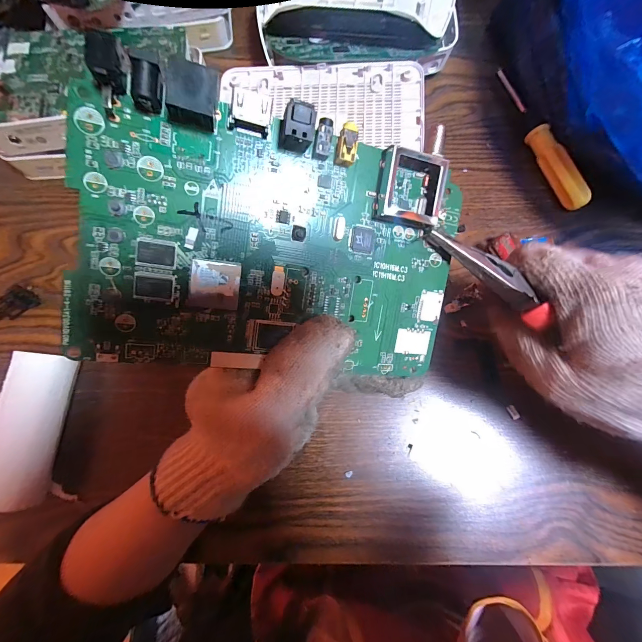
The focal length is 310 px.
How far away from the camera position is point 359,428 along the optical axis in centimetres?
24.3

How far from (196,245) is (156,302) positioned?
2.8 cm

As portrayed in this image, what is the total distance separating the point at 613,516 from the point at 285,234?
303 mm

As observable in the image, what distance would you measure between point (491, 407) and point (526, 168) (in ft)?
0.73

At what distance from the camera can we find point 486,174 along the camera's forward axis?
11.43 inches

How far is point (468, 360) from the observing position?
0.25m

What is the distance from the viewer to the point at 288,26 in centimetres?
27.9

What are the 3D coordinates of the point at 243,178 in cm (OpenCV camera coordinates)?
(-3.1, -5.8, 12.5)

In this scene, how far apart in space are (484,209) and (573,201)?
0.07 m

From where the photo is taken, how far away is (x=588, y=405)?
14.8cm

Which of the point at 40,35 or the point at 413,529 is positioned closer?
the point at 413,529

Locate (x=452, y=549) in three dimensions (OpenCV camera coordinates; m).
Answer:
(0.095, 0.165, 0.223)

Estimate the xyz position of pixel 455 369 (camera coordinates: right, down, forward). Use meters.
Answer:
(0.109, 0.039, 0.253)

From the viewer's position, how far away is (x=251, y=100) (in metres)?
0.27

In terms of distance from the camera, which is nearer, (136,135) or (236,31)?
(136,135)

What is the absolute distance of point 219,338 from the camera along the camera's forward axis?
134mm

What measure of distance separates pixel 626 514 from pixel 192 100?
0.36 m

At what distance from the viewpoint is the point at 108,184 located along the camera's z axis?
0.11 m

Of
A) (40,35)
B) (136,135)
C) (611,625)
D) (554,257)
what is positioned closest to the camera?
(136,135)

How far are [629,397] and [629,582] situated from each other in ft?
1.56

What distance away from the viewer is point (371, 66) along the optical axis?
0.880 ft

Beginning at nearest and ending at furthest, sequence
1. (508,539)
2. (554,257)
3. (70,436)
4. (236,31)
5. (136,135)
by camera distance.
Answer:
(136,135) < (554,257) < (508,539) < (70,436) < (236,31)

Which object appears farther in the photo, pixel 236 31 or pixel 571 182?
pixel 236 31
